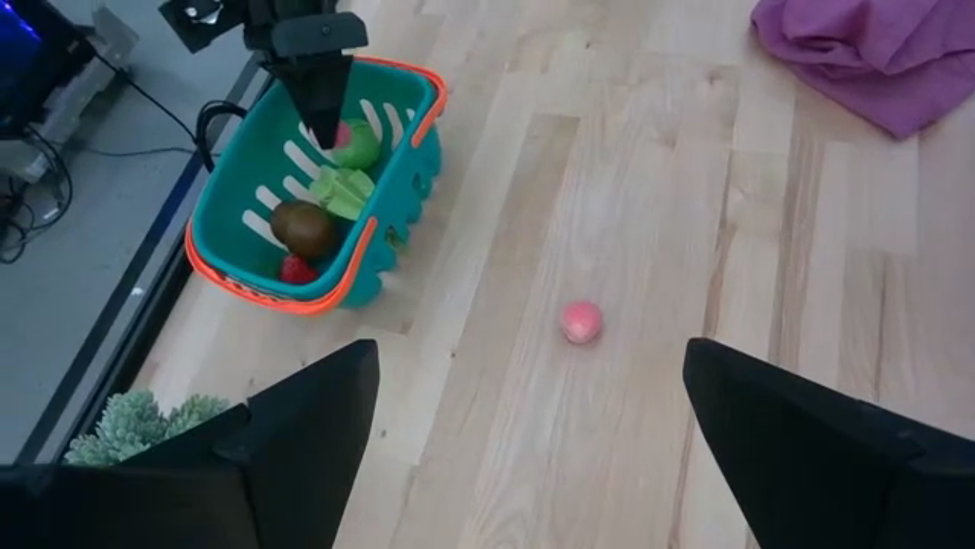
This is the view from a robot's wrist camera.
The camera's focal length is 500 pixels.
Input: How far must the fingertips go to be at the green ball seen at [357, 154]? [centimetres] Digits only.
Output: 42
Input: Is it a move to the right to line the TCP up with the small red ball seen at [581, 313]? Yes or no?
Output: Yes.
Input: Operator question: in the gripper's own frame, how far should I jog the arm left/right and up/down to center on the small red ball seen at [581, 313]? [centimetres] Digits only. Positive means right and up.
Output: [6, -10]
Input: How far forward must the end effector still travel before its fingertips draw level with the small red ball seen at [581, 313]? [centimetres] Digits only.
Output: 25
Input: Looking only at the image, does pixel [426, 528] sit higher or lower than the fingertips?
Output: Lower.
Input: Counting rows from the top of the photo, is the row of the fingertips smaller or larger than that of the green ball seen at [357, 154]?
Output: Larger.
